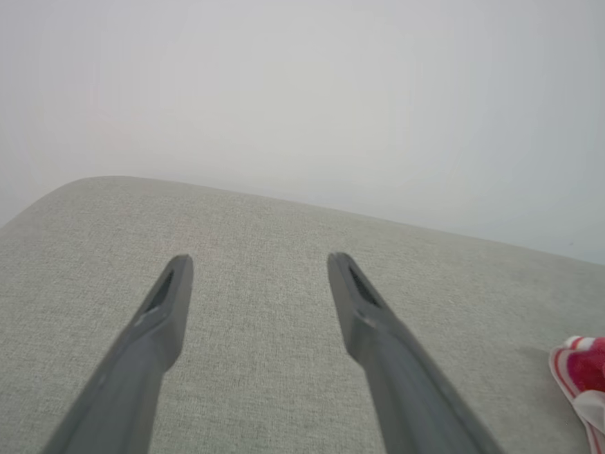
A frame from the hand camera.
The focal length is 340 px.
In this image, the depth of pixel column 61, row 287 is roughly 25.0 cm.
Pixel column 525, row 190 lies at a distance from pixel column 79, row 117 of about 75.9 cm.
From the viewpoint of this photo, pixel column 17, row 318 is 21.8 cm away.
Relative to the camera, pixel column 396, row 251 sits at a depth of 38.9 cm.
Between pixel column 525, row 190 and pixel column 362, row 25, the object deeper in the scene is pixel column 525, row 190.
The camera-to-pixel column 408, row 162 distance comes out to 57.1 cm.
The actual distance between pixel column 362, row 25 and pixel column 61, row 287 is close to 47.3 cm.
